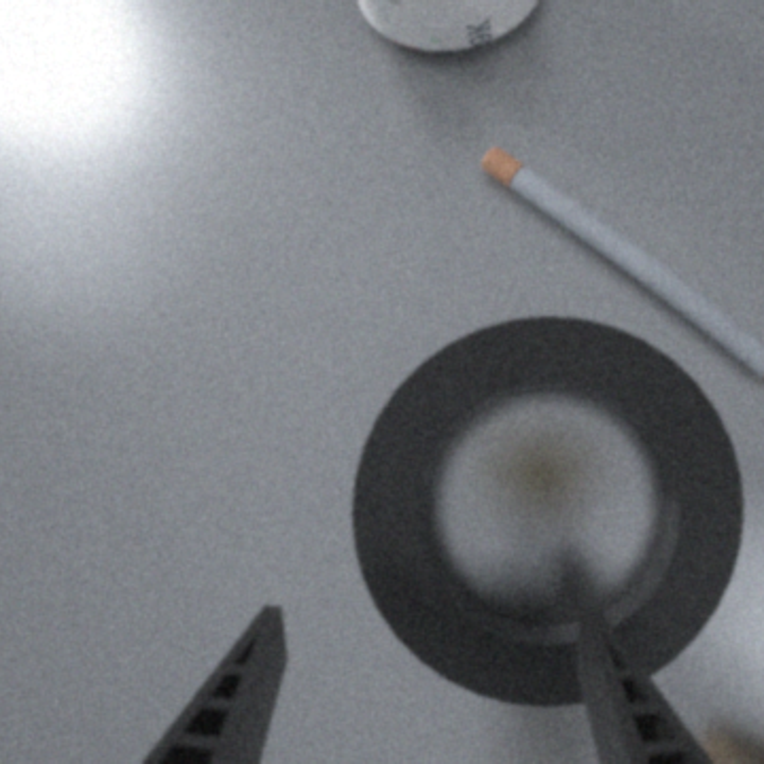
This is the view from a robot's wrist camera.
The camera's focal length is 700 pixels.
Measured at the fingertips, my distance to the roll of tape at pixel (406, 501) is 5.7 centimeters.
Seen from the wrist camera, the pen is offset from the fingertips by 6.5 centimeters right.
To bring the jaws onto the spot at pixel (147, 682) vertically in the wrist view, the gripper should travel 7.6 centimeters down.
Counting only the direction the gripper points, the pen is ahead of the jaw tips by 8.9 centimeters.
